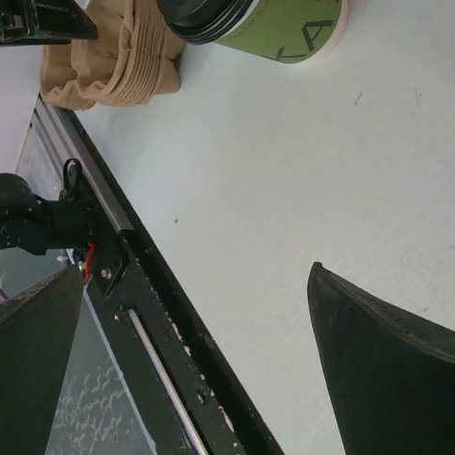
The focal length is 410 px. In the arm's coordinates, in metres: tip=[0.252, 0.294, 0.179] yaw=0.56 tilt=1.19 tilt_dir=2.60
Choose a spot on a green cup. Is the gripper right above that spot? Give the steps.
Green cup: pixel (284, 30)
Spot straight below the gripper: (392, 268)
Error right in the picture: about -0.033 m
Error up in the picture: about 0.149 m
Picture right, in the arm's axes = (cos(yaw), sin(yaw)) = (cos(0.56), sin(0.56)) = (0.847, 0.531)
Picture up, in the arm's axes = (-sin(yaw), cos(yaw)) = (-0.531, 0.847)
Move = error right * picture right + error up * picture up = -0.033 * (0.847, 0.531) + 0.149 * (-0.531, 0.847) = (-0.107, 0.109) m
Target = tip + move = (0.252, 0.294) + (-0.107, 0.109) = (0.145, 0.403) m
Length of the move = sqrt((-0.107)^2 + 0.109^2) = 0.153 m
Lined up (within 0.02 m)? 0.153 >= 0.02, so no
